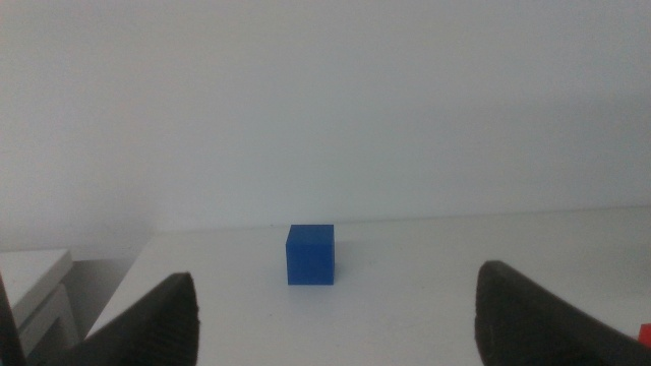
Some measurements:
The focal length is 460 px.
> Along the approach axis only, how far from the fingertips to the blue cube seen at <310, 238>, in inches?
around 14 in
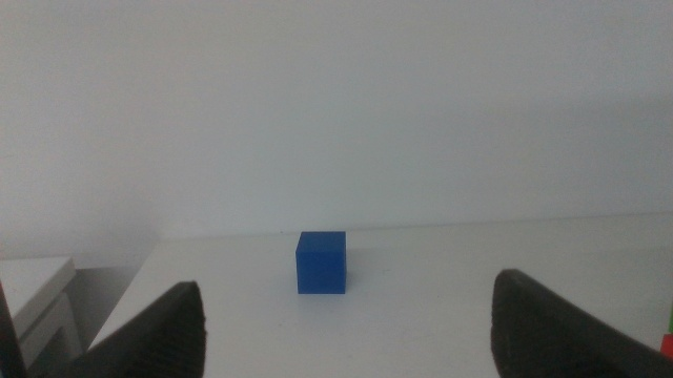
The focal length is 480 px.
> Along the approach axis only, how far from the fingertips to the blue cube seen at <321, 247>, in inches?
around 14 in
